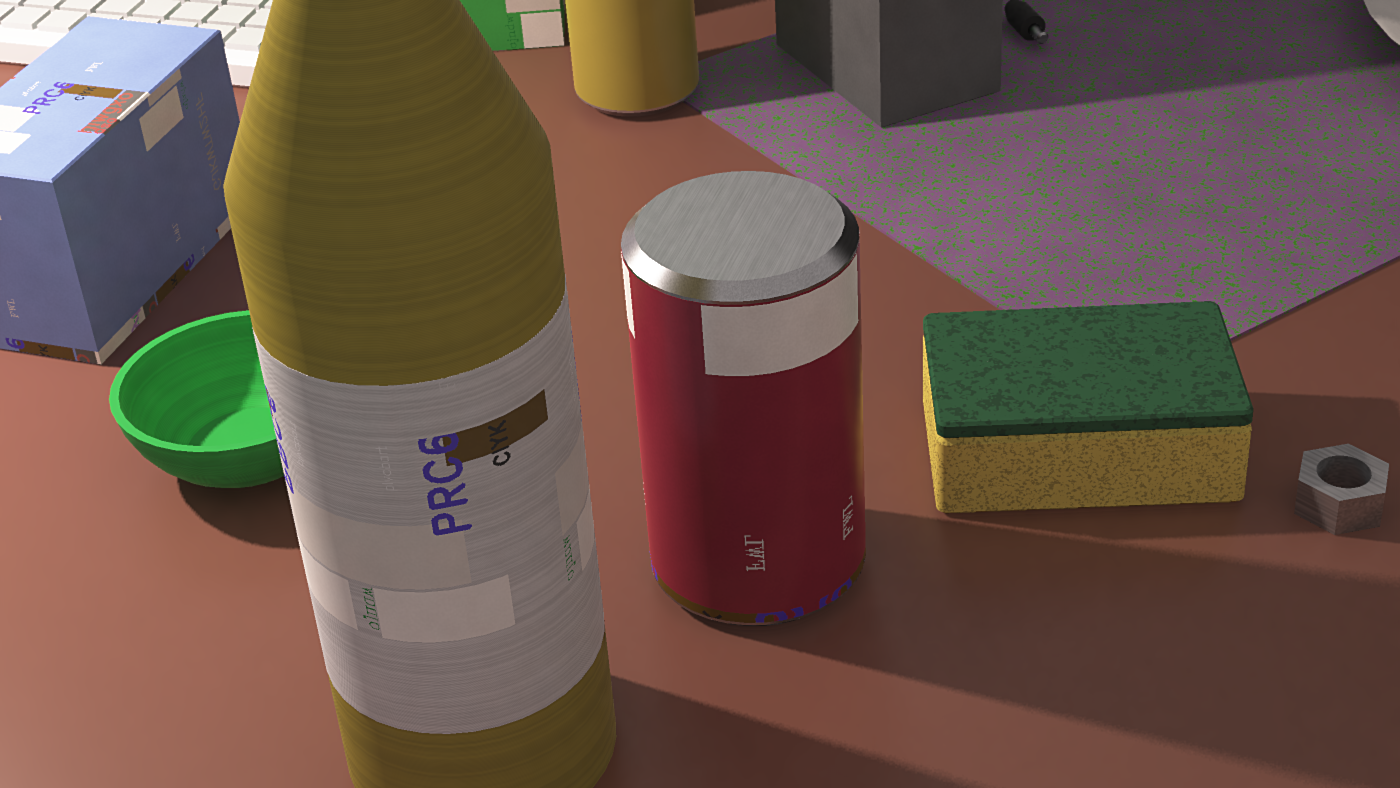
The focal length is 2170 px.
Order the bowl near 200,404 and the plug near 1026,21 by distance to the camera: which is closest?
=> bowl
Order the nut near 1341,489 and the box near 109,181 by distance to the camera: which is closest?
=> nut
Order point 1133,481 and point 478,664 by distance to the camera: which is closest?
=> point 478,664
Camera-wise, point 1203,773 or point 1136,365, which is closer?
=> point 1203,773
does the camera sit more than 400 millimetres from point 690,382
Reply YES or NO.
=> YES
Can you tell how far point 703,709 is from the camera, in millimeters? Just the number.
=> 616
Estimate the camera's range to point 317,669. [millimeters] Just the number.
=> 640
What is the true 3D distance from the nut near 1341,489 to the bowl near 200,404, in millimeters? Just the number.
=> 376
